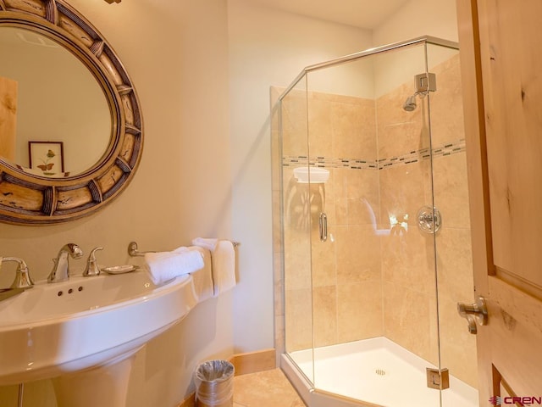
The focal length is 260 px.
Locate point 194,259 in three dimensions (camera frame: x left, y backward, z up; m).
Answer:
(0.30, -1.03, -0.22)

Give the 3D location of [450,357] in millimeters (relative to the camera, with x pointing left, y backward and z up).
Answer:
(-1034, -1491, -883)

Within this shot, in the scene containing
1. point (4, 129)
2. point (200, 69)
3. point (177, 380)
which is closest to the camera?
point (4, 129)

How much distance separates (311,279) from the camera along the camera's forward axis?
1881 mm

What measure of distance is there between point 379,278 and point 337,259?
38cm

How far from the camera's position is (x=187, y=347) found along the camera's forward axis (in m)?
1.41

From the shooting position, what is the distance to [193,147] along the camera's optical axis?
4.96 ft

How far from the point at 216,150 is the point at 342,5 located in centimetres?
146

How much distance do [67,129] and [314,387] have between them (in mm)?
1764

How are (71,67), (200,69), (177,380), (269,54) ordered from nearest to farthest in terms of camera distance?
(71,67) < (177,380) < (200,69) < (269,54)

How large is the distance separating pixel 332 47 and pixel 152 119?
158 cm

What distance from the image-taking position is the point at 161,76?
1.37m

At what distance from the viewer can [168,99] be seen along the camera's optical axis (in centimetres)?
140

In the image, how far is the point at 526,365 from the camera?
16.7 inches

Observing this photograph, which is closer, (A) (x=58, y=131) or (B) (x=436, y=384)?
(A) (x=58, y=131)

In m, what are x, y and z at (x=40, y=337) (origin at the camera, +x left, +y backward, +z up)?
(0.49, -0.55, -0.28)

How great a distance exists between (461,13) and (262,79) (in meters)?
1.41

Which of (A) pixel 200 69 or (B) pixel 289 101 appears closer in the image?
(A) pixel 200 69

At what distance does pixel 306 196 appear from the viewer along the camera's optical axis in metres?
1.91

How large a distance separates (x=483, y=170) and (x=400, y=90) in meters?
1.54

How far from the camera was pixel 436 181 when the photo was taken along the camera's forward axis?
1.62 metres

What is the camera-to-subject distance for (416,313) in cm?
176

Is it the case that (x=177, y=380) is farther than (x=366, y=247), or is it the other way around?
(x=366, y=247)
